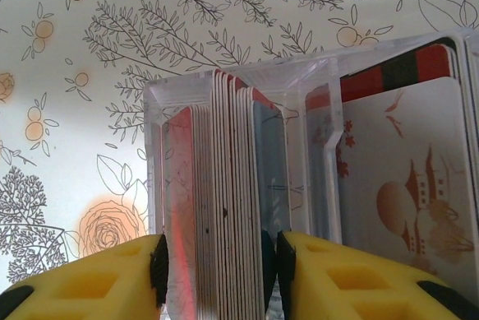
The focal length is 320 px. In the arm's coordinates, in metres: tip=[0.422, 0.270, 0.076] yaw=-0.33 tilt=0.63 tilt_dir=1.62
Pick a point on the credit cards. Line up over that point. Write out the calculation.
Credit cards: at (225, 192)
Going straight down, the gripper lands at: (222, 248)
Gap right in the image ≈ 0.005 m
Gap up in the image ≈ 0.016 m
Image right, in the arm's axes = (cos(yaw), sin(yaw)) = (cos(-0.33), sin(-0.33)) = (0.946, -0.324)
Image up, in the arm's axes = (-sin(yaw), cos(yaw)) = (0.324, 0.946)
Move = gap right × image right + gap up × image up = 0.005 × (0.946, -0.324) + 0.016 × (0.324, 0.946) = (0.010, 0.014) m
Target = tip + move = (0.422, 0.270) + (0.010, 0.014) = (0.432, 0.284) m
Distance to move = √(0.010² + 0.014²) = 0.017 m
Lined up before moving (within 0.02 m)? 0.017 < 0.02, so yes
